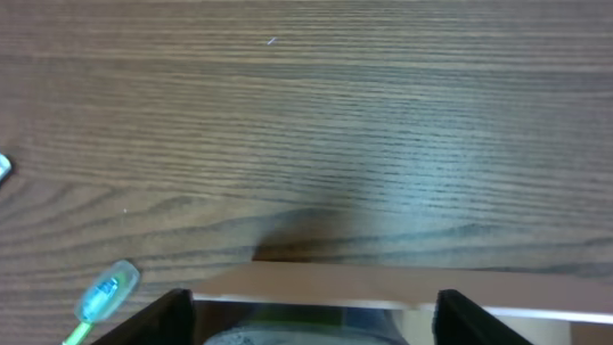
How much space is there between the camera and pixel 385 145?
0.228m

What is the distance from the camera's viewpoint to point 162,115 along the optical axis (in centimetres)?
24.7

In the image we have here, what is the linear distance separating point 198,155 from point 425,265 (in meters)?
0.157

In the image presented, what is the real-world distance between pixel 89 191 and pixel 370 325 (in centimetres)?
21.0

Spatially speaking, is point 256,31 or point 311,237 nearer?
point 311,237

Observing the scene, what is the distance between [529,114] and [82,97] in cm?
29.1

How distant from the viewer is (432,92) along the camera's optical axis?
0.750ft

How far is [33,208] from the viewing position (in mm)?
248

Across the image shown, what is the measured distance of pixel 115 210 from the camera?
242 millimetres

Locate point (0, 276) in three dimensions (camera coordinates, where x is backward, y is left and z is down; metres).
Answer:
(-0.244, 0.204, 0.069)

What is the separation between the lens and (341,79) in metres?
0.237

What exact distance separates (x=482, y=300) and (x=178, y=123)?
203mm

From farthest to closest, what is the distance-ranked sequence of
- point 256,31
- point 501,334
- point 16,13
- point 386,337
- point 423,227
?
1. point 16,13
2. point 256,31
3. point 423,227
4. point 386,337
5. point 501,334

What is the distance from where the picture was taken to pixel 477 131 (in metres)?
0.222

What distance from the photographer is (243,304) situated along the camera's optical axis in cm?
13.2

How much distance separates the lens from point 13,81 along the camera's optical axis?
0.262 metres

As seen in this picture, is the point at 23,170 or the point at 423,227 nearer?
the point at 423,227

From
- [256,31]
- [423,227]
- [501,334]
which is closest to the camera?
[501,334]

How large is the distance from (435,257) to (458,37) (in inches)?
5.41

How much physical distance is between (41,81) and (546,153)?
33.6 centimetres

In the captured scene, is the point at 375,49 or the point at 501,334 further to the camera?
the point at 375,49

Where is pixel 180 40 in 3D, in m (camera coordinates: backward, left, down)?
(-0.252, 0.086, -0.090)

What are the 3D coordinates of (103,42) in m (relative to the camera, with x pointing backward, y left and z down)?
(-0.258, 0.142, -0.091)
